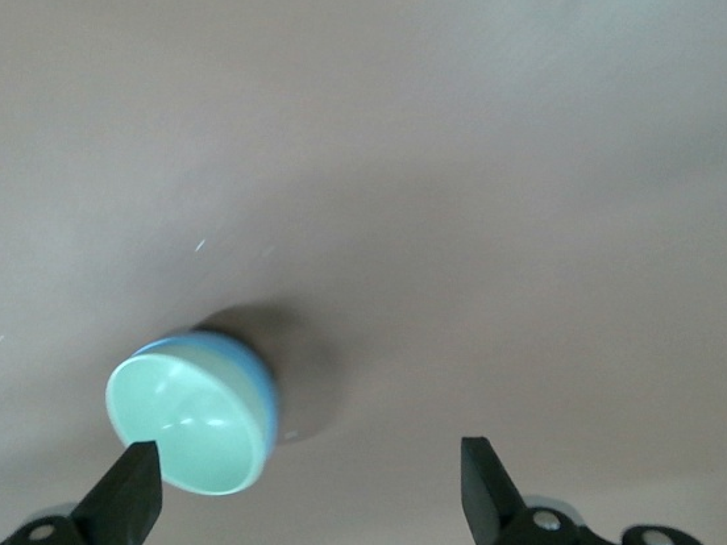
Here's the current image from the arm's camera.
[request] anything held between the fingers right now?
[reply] no, nothing held
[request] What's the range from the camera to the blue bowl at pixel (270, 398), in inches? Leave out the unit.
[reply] 15.8
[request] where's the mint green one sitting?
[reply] inside the blue one
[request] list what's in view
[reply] mint green cup or bowl, blue cup or bowl, black gripper fingers, plain grey surface
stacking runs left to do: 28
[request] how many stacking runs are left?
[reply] 28 runs
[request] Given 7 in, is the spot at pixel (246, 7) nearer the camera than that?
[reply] no
